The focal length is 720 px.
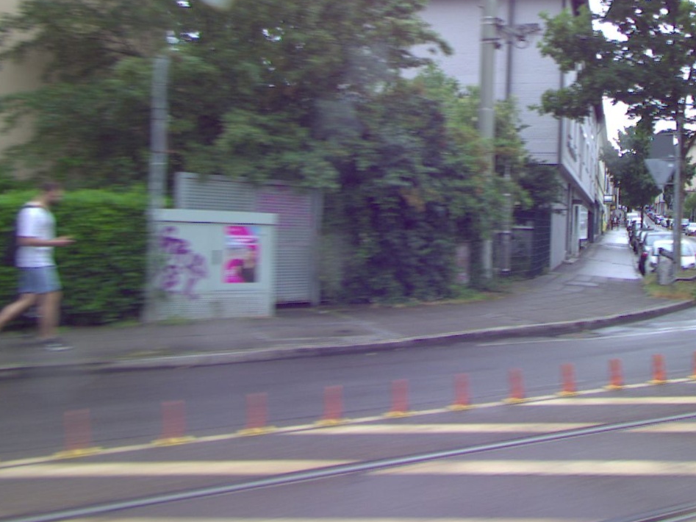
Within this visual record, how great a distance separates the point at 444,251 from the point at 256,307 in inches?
175

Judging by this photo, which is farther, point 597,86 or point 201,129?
point 597,86

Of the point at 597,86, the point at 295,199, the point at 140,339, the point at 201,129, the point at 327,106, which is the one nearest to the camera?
the point at 140,339

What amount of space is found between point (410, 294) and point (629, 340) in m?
4.62

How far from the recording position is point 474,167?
14249 millimetres

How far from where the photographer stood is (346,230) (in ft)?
43.6

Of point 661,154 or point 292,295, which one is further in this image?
point 661,154

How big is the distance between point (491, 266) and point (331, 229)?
504 cm

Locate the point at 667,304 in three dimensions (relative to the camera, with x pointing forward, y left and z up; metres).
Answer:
(14.73, -6.78, -0.88)

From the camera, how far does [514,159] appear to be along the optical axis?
17330 mm

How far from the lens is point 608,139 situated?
193 ft

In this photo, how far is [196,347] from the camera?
8.77 metres

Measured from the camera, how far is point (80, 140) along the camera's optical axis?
15.2m

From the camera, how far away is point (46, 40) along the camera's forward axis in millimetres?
13776

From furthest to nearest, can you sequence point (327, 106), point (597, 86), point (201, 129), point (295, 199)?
point (597, 86) > point (201, 129) > point (327, 106) > point (295, 199)

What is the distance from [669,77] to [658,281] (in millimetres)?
5725

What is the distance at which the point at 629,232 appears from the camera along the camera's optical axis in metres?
60.7

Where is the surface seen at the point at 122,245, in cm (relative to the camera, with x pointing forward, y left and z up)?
(1047, 308, 22)

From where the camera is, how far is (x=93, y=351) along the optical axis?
8.39 meters

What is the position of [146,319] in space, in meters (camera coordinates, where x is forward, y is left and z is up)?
(10.62, 2.79, -0.77)

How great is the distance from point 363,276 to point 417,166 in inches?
87.0

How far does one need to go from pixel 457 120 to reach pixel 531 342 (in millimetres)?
6278

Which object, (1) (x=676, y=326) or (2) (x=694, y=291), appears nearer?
(1) (x=676, y=326)
